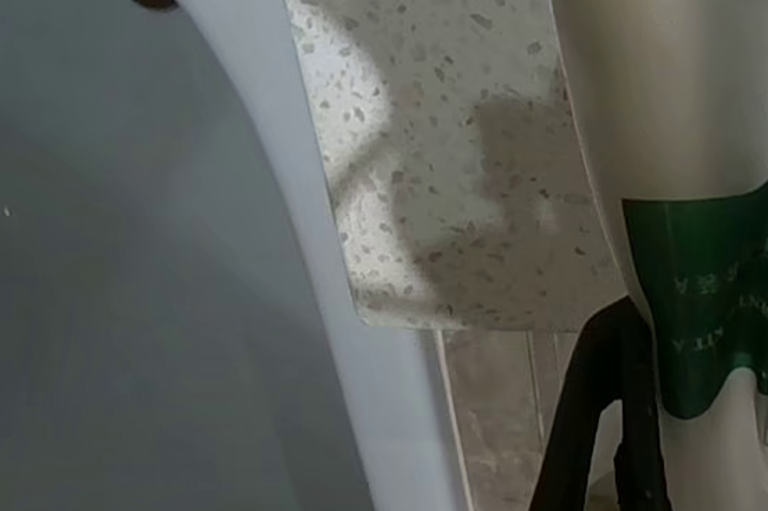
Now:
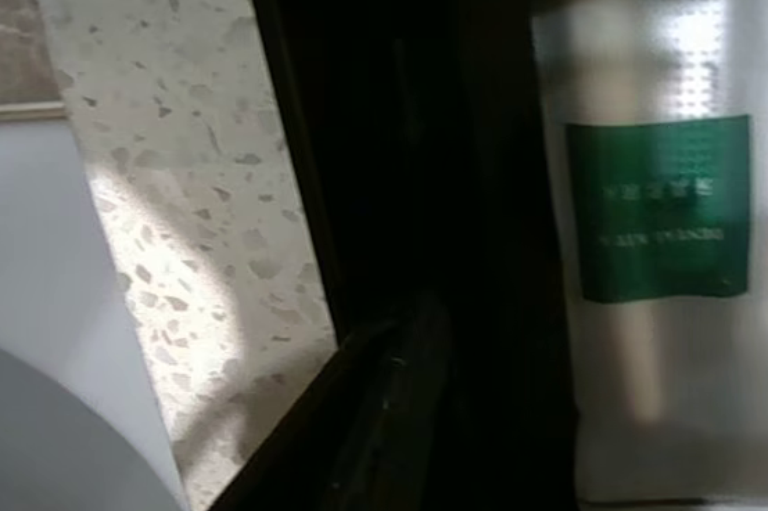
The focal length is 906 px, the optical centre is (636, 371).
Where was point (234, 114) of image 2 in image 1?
out of view
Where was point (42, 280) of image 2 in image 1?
out of view
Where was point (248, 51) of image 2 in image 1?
out of view
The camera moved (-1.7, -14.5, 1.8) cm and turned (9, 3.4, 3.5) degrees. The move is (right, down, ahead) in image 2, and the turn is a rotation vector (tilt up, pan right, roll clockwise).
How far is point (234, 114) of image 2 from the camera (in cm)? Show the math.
Match in image 1: out of view, so can't triangulate
Depth ≈ 16.6 cm
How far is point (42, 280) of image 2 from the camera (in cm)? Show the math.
Match in image 1: out of view, so can't triangulate
Depth ≈ 42.7 cm
